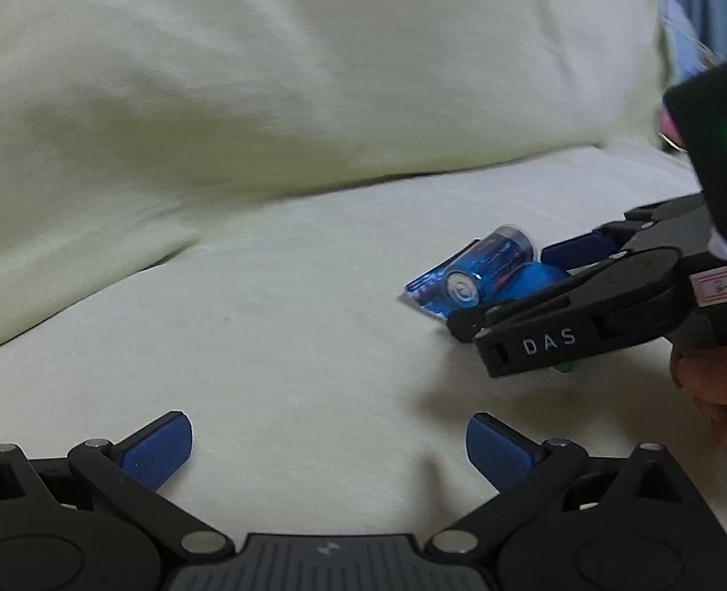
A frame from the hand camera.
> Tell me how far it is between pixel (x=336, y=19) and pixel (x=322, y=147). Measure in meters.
0.106m
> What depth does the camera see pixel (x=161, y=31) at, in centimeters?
20.2cm
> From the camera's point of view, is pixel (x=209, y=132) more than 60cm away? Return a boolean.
false
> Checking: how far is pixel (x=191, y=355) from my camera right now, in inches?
8.4in
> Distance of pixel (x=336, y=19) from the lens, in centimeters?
27.5cm
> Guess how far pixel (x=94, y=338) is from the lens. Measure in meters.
0.221m
